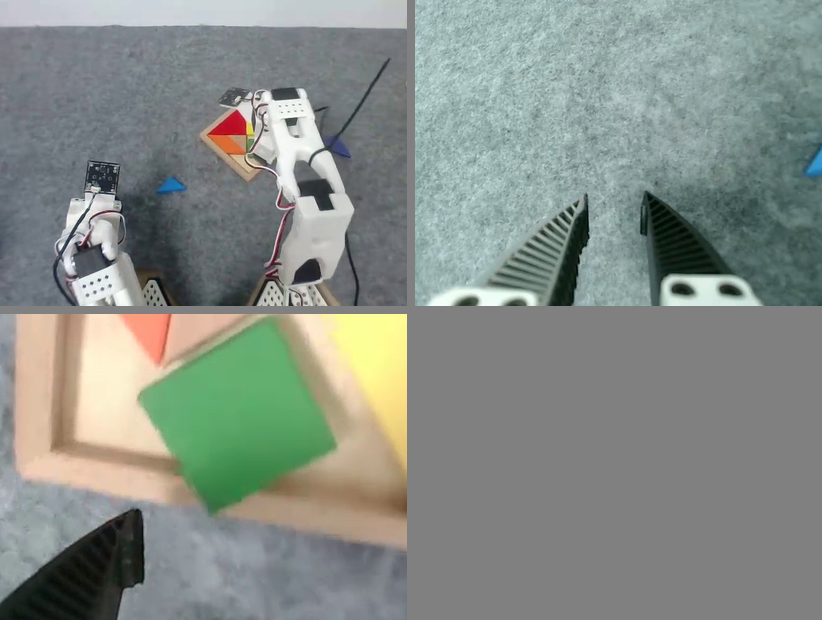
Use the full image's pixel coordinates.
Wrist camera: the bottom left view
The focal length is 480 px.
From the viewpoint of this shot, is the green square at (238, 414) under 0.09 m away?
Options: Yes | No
No
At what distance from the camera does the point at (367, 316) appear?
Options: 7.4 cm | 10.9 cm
10.9 cm
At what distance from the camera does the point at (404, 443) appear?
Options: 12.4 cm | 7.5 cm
12.4 cm
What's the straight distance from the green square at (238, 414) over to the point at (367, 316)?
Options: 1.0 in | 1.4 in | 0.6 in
1.4 in
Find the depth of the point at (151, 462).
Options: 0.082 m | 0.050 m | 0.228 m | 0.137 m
0.137 m
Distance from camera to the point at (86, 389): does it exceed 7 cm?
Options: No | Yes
Yes
